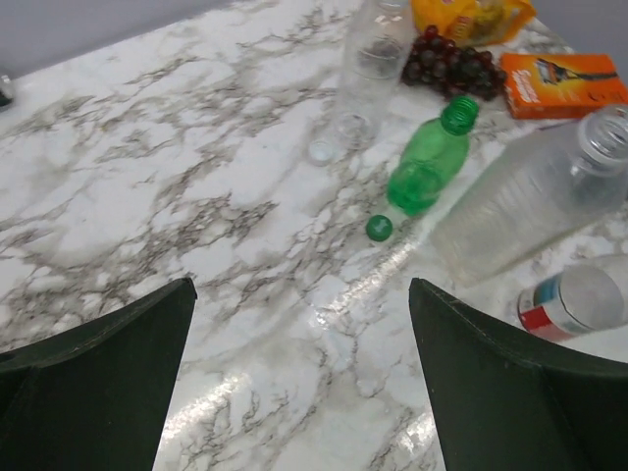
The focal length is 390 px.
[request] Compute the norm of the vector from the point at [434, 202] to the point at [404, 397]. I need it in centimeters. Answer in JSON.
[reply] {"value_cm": 21.5}
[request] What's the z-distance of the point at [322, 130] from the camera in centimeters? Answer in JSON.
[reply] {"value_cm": 49.7}
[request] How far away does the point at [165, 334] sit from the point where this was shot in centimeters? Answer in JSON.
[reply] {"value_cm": 12.3}
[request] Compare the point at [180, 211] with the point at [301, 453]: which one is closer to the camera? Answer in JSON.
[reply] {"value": "point at [301, 453]"}
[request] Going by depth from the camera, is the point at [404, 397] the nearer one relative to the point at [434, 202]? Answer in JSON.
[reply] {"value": true}
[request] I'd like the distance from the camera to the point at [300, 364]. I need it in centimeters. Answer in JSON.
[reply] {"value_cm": 38.2}
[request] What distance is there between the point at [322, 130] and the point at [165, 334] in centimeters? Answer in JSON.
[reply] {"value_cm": 41.7}
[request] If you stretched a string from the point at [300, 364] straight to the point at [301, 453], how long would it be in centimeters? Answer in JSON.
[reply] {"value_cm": 7.9}
